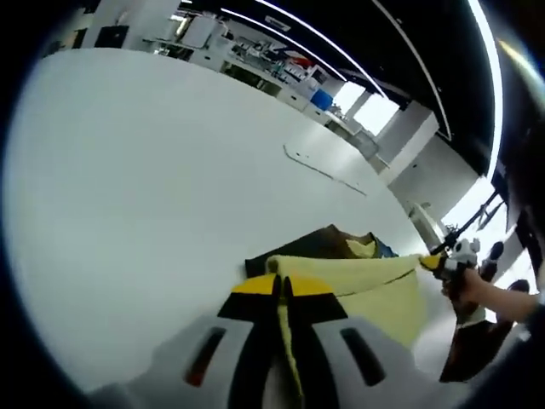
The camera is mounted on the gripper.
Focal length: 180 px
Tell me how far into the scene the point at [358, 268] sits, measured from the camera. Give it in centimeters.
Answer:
17.2 cm
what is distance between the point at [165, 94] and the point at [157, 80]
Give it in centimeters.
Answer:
11.4 cm
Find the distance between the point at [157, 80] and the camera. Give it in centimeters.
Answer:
30.3 cm
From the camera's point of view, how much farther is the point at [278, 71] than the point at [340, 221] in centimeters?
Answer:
426.2 cm
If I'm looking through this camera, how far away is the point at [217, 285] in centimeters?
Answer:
11.9 cm
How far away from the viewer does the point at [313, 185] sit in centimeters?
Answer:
32.4 cm
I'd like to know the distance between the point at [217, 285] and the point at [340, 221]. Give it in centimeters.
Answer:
22.5 cm
